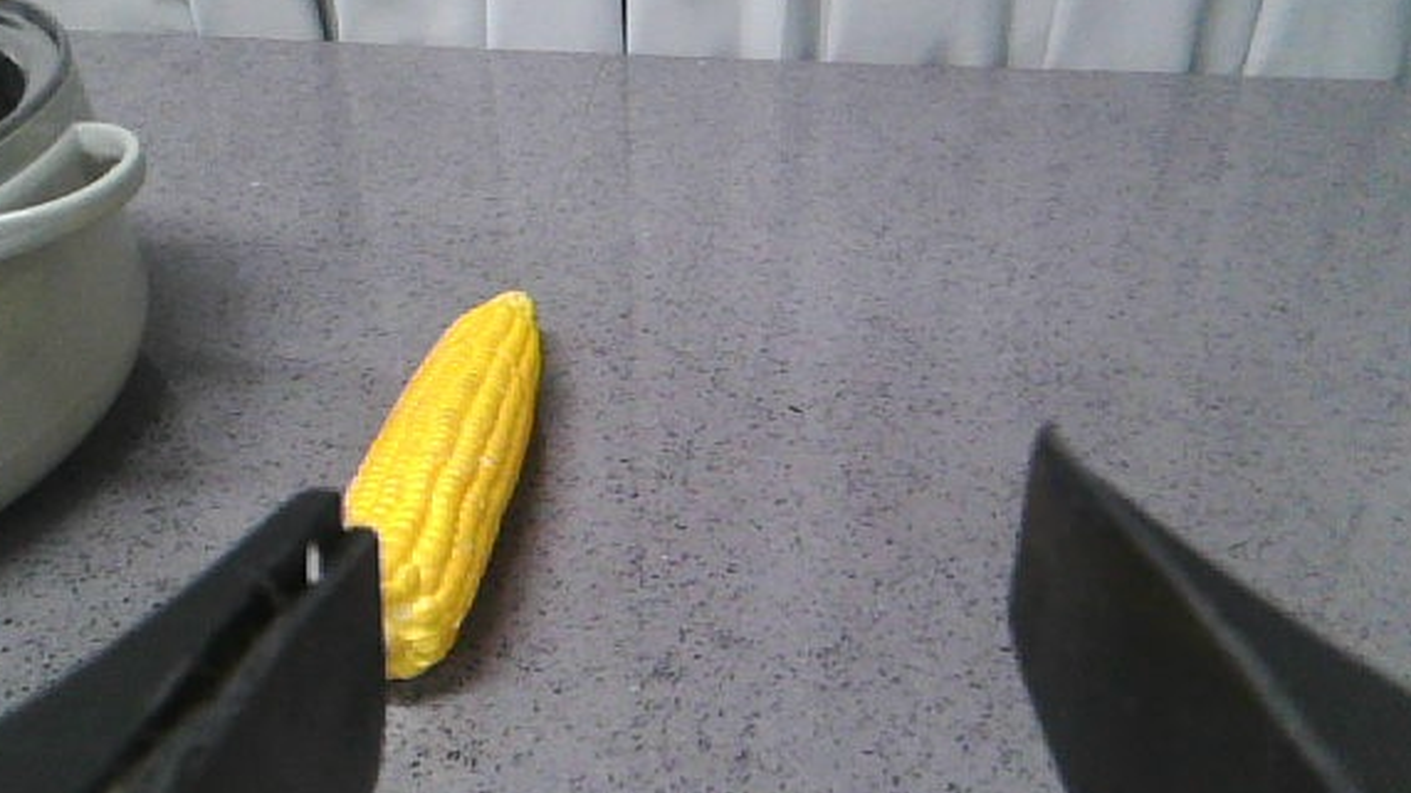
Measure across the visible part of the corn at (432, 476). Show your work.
True size ~ 4.5 cm
Edge pixels: (368, 454), (506, 503)
Size in pixels = sqrt((506 - 368)**2 + (503 - 454)**2) = 146 px
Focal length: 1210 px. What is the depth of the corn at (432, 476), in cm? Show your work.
Distance from the camera = focal length * true size / size in pixels = 1210 * 4.5 / 146 = 37.3 cm
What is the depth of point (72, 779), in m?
0.070
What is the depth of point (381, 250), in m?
0.573
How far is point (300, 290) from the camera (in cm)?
54.5
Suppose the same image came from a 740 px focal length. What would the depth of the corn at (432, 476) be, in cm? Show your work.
Distance from the camera = focal length * true size / size in pixels = 740 * 4.5 / 146 = 22.8 cm
